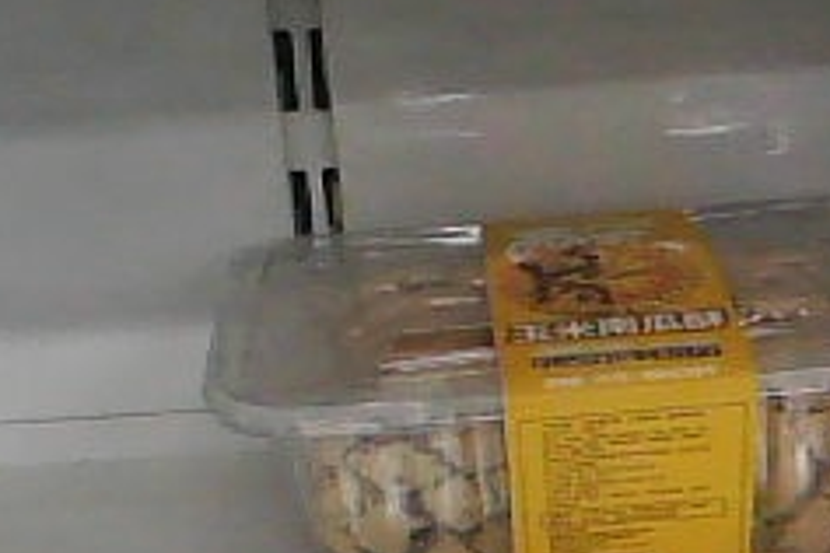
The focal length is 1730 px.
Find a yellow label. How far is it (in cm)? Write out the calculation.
Position in the image: (635, 397)
Edges: (505, 425), (756, 401)
Span in the image = sqrt((756 - 505)^2 + (425 - 401)^2) = 252 px
Real span: about 7.2 cm
Distance from the camera = focal length * real span / span in the image = 1730 * 7.2 / 252 = 49.4 cm
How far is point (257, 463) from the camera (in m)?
0.657
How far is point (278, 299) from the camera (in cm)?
56.6
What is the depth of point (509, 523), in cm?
52.0
